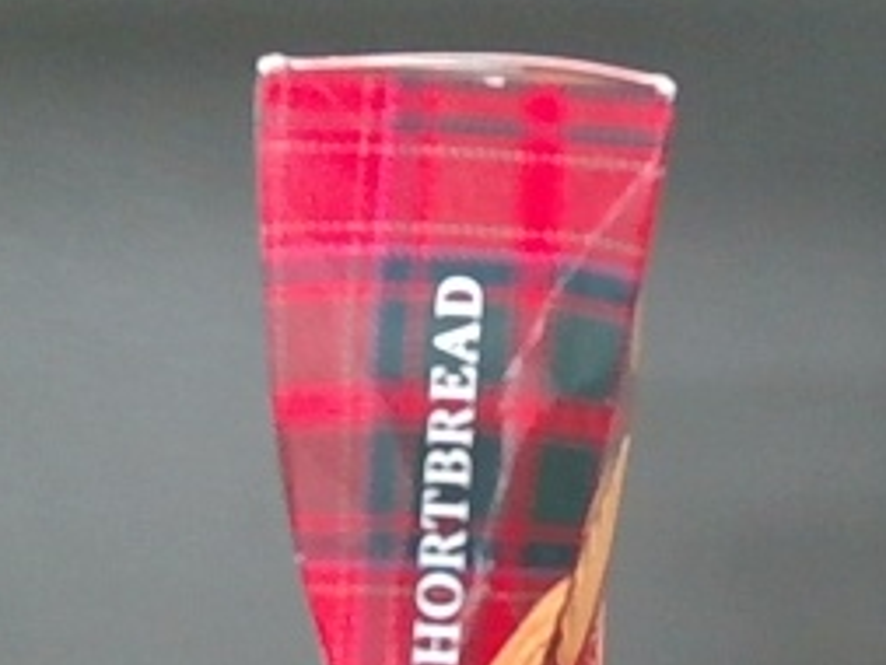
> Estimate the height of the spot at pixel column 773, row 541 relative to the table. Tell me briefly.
It's 0.000 m up.
